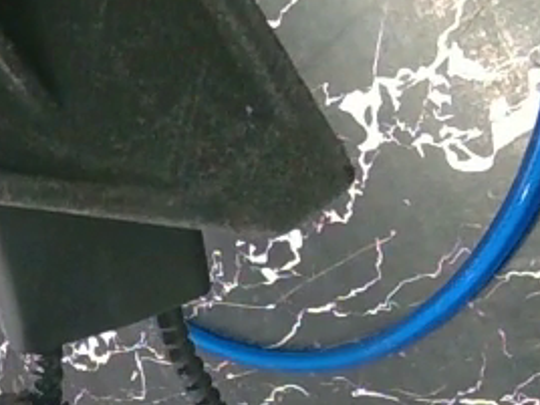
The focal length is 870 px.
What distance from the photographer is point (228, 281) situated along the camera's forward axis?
1.687 feet

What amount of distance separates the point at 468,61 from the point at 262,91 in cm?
30.8

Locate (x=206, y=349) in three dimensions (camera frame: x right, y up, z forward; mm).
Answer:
(-39, -89, 535)

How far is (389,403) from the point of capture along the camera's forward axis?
46.9 cm

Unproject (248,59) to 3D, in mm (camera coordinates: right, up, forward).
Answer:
(-3, 15, 95)

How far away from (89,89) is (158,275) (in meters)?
0.04

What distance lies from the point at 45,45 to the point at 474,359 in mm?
372

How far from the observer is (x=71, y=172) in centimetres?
9.1

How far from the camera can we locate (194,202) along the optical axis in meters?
0.10

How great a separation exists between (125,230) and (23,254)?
1.5cm

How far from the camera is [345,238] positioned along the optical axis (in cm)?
45.5

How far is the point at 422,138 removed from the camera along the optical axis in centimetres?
41.4

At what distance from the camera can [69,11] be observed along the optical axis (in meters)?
0.09

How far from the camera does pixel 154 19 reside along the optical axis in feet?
0.30

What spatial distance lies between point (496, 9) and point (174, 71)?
308mm

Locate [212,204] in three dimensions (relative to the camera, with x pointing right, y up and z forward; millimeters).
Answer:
(-6, 0, 97)

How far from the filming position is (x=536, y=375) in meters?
0.41
